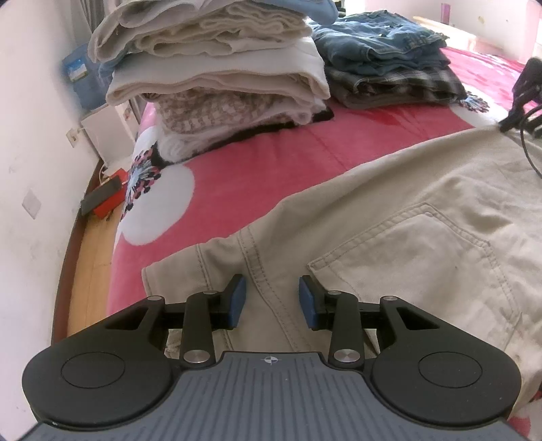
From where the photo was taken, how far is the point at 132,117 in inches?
49.82

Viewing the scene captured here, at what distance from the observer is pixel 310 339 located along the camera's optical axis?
0.128m

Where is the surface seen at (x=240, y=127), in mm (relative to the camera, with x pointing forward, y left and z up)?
(272, 36, 106)

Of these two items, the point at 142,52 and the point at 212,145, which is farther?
the point at 212,145

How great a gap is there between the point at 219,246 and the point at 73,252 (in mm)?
1062

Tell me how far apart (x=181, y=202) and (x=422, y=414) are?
0.246 metres

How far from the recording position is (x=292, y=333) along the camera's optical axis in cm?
13.1

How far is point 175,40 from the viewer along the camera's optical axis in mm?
167

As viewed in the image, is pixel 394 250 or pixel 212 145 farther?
pixel 212 145

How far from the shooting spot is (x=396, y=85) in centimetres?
28.4

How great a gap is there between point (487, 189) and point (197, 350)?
25.3 centimetres

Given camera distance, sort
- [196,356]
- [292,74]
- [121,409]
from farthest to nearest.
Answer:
[292,74]
[196,356]
[121,409]

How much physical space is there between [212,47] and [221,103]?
70 millimetres

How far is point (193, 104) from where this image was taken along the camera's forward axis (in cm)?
24.9

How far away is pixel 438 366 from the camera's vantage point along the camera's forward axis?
49 mm

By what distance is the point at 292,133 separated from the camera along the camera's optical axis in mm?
281

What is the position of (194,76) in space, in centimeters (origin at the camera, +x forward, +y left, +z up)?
(18.6, 6.7, 12.5)

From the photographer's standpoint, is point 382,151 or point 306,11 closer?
point 306,11

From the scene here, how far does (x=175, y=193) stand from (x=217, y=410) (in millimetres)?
236

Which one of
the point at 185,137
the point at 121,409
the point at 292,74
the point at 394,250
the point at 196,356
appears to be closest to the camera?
the point at 121,409

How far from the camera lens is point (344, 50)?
0.264 m

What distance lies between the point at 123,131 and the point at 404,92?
1.375 meters

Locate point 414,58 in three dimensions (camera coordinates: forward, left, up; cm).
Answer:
(28.1, -21.5, 24.7)
